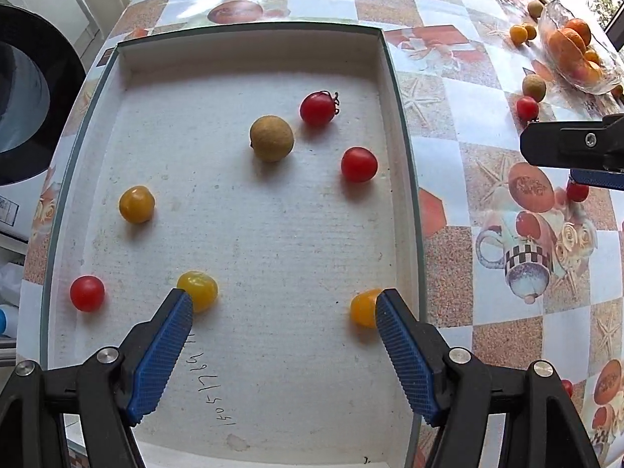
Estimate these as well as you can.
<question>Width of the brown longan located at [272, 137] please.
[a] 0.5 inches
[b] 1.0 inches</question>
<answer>b</answer>
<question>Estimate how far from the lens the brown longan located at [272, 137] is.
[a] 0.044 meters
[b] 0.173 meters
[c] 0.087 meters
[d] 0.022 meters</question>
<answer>b</answer>
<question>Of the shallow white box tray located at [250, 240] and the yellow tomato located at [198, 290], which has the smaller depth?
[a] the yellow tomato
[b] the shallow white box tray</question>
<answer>a</answer>
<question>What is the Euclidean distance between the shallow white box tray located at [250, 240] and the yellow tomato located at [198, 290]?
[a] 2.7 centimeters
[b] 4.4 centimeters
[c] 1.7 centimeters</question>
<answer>b</answer>
